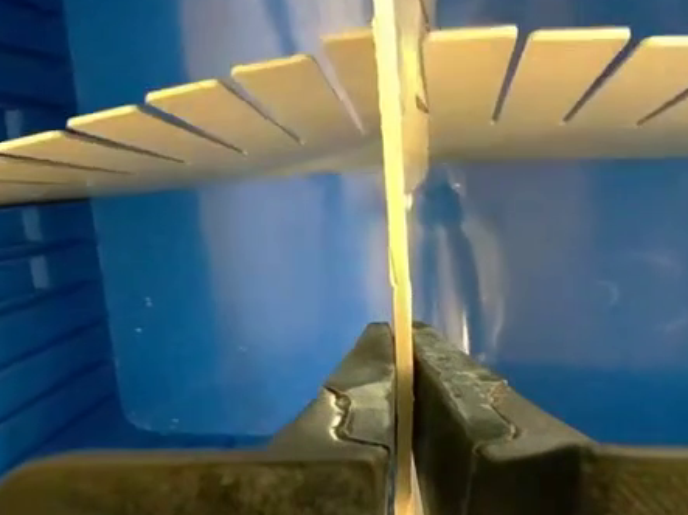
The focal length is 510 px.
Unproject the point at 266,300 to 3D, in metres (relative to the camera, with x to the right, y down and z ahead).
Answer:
(-0.041, 0.023, 0.270)

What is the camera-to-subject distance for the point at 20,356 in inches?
9.36

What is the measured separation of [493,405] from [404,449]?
2.6 cm

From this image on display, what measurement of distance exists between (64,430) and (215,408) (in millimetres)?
77

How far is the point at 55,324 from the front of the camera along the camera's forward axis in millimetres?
256

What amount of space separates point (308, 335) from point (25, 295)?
0.139m

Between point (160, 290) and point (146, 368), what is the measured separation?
0.049 m

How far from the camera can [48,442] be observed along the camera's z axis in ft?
0.823

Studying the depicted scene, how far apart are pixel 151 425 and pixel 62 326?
8.1 cm

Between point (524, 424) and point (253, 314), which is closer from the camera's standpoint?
point (524, 424)

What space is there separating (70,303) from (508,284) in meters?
0.228

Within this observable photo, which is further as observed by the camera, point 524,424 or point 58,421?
point 58,421

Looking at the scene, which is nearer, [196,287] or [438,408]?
[438,408]

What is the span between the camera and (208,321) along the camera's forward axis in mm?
280

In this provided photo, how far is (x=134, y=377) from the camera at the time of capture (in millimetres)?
296

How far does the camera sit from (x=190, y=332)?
0.283 meters

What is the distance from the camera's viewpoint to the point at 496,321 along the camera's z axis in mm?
255

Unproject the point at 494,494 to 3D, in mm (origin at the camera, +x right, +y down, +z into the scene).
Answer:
(16, 25, 52)

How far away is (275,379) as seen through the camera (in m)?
0.278

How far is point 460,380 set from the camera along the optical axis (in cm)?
7.6

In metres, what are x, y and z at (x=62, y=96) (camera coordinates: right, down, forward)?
(-0.151, -0.086, 0.269)
